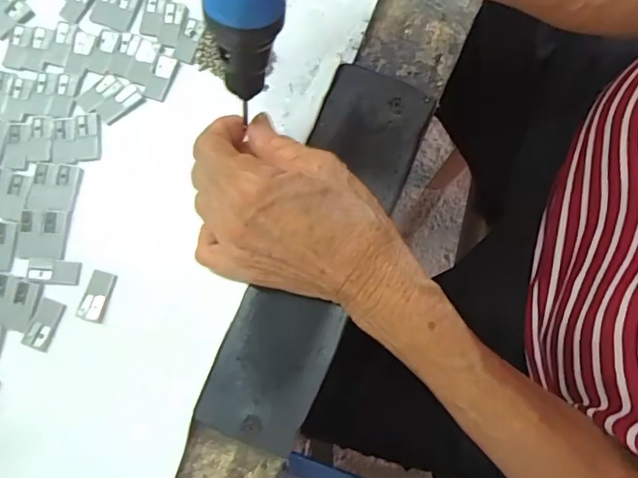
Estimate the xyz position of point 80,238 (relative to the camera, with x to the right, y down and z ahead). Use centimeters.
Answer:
(-13.6, 0.0, 28.5)

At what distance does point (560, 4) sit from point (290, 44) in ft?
0.485

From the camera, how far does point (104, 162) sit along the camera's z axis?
0.966 ft

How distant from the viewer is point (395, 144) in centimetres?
28.2

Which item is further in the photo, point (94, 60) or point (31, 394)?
point (94, 60)

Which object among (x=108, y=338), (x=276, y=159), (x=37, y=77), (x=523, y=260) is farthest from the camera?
(x=523, y=260)

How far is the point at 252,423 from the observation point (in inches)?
9.94

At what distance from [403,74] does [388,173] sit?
6.7cm

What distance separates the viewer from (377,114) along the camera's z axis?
0.284 metres

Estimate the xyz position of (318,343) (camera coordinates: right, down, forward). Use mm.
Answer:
(0, 53, 256)

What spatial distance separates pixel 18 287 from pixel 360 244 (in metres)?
0.198

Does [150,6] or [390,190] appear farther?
[150,6]

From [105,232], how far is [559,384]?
0.884ft

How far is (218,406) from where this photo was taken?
0.836 feet

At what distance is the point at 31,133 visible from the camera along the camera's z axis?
298 mm

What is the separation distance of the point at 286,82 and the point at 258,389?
178 millimetres

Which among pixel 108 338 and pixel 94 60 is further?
pixel 94 60

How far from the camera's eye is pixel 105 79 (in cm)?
30.4

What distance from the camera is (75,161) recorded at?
0.294 m

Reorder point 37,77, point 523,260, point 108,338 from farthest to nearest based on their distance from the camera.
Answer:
point 523,260 > point 37,77 > point 108,338

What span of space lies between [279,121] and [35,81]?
0.501 feet

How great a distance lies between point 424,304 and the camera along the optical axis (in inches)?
8.78

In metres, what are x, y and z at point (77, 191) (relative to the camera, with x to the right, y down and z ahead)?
(-0.140, -0.027, 0.290)
